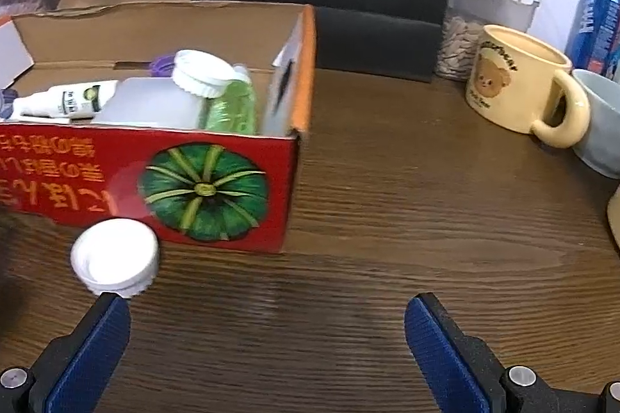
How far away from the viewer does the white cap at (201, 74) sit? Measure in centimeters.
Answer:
The white cap at (201, 74) sits 23.1 centimeters from the camera.
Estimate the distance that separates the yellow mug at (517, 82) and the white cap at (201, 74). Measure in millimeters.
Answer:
The actual distance between the yellow mug at (517, 82) and the white cap at (201, 74) is close to 261 millimeters.
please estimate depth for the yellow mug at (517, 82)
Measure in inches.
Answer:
The range from the camera to the yellow mug at (517, 82) is 11.1 inches.
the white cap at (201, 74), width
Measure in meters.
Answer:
For the white cap at (201, 74), the width is 0.036 meters.
